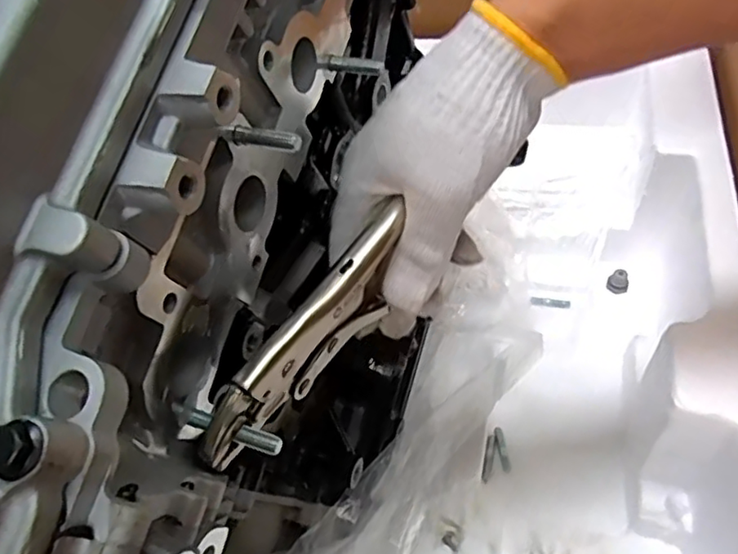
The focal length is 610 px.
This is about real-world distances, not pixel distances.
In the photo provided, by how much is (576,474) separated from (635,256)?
0.25 metres

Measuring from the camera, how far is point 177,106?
0.19 meters

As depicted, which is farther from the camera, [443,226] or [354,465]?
[354,465]

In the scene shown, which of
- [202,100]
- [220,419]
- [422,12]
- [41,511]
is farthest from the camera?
[422,12]

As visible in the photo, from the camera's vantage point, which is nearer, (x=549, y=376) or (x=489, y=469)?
(x=489, y=469)

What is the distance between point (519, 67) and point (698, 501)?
15.46 inches

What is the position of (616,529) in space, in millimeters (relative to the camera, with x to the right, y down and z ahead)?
(215, 219, 527)

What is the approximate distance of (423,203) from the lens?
285mm

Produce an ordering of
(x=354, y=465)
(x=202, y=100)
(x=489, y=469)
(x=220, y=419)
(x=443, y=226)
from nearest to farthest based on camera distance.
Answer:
(x=202, y=100) → (x=220, y=419) → (x=443, y=226) → (x=354, y=465) → (x=489, y=469)

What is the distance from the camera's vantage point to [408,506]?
1.505 ft

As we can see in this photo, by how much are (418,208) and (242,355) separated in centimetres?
11.3

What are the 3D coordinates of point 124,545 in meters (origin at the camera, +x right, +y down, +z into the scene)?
(-0.061, 0.067, 0.152)

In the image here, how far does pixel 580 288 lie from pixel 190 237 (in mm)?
548

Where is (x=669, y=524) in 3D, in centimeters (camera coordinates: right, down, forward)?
(24.5, 20.2, 49.5)

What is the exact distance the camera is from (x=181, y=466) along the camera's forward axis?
253 millimetres

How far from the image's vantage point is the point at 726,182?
1.822 feet

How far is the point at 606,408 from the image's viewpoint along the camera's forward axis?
611mm

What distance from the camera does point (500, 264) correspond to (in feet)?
2.18

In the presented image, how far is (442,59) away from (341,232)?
9.9cm

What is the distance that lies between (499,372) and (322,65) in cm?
35.8

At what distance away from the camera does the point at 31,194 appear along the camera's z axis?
0.17 metres

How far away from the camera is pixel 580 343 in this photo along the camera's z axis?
2.222ft

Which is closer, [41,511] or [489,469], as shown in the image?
[41,511]
